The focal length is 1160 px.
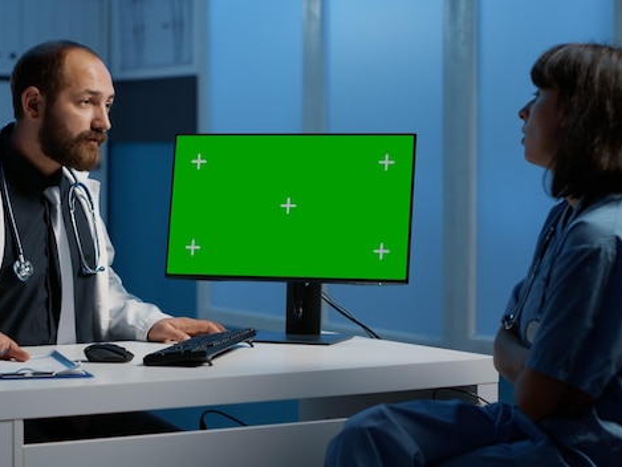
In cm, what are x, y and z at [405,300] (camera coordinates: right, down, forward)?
(29, 21, 358)

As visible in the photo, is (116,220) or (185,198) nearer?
(185,198)

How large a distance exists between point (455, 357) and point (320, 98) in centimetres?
179

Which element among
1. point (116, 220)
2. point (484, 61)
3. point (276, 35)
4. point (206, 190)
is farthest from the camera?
point (116, 220)

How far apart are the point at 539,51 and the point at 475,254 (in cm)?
60

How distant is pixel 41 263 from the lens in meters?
2.49

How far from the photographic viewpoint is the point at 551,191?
181 centimetres

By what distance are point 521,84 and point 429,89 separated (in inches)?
14.3

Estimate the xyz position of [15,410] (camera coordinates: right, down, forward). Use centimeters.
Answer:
(-44, 26, 171)

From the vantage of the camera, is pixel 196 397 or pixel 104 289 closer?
pixel 196 397

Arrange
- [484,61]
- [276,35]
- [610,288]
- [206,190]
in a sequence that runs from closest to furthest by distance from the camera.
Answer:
[610,288], [206,190], [484,61], [276,35]

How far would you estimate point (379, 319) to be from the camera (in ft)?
12.0

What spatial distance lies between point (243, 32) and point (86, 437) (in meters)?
2.31

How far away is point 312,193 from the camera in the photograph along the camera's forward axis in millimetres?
2463

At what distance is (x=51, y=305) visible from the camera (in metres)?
2.49

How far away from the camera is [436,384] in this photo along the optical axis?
212 cm

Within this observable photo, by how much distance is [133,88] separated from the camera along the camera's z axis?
15.3 feet

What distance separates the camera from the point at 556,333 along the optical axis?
164 centimetres

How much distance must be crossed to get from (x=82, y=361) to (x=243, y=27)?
2.36 metres

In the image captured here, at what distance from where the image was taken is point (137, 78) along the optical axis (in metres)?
4.64

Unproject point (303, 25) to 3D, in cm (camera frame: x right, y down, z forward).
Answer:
(-3, -69, 387)

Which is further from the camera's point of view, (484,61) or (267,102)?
(267,102)

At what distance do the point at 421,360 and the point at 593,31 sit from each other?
1.25 metres
